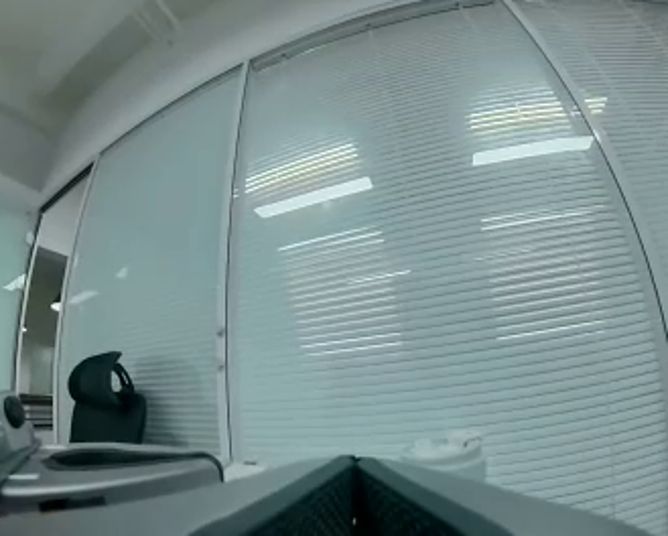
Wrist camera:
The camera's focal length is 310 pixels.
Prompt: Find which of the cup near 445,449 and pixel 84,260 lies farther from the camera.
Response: Pixel 84,260.

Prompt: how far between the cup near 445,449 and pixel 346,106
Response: About 103.9 centimeters.

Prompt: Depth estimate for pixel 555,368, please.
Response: About 53.5 centimeters.

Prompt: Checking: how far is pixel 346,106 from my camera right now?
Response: About 99.0 centimeters.

